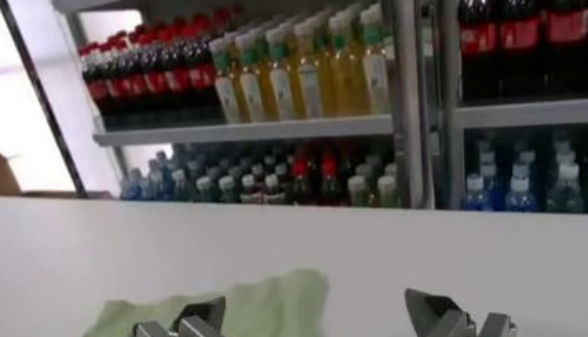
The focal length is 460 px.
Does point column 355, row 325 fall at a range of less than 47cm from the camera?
Yes.

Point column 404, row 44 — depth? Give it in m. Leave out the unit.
0.766

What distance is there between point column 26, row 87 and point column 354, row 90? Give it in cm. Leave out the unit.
206.9

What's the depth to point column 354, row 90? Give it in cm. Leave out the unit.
95.8

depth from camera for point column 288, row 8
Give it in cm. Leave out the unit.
128.1

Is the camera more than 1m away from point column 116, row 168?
Yes.

